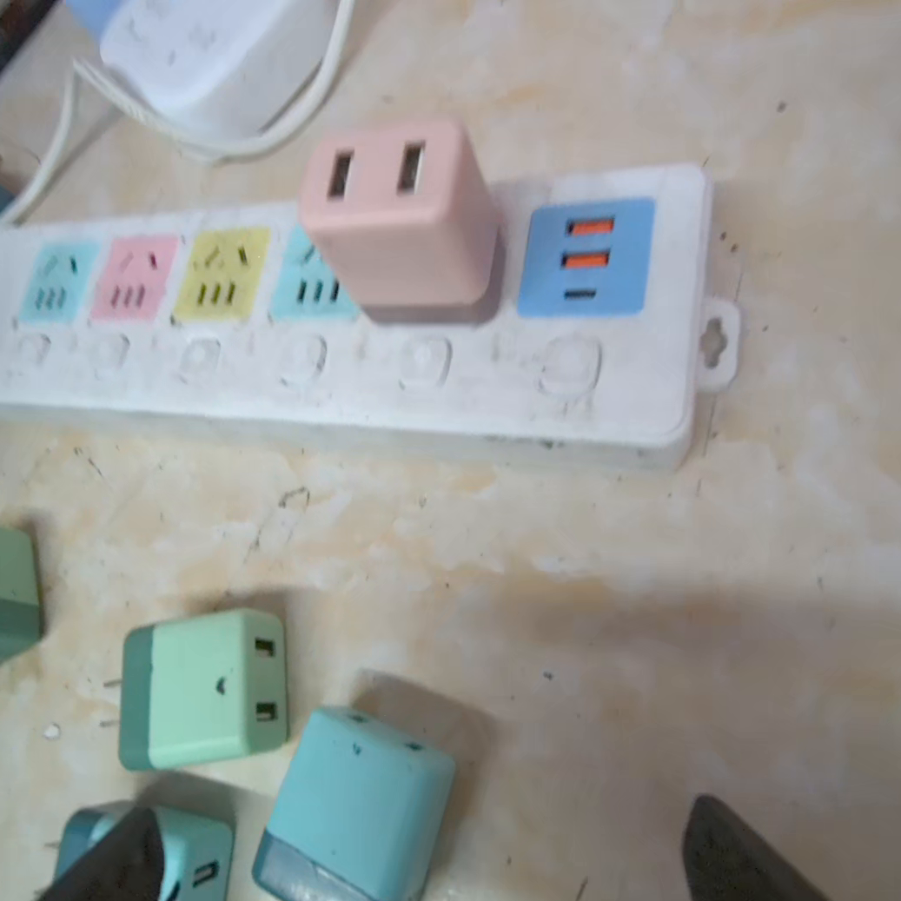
Prompt: Would a person facing the camera need to reach to their left to get the teal plug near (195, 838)?
Response: no

Prompt: If this photo were cut into a left photo and a right photo, which one, right or left, would the teal plug mostly be missing from?
Response: right

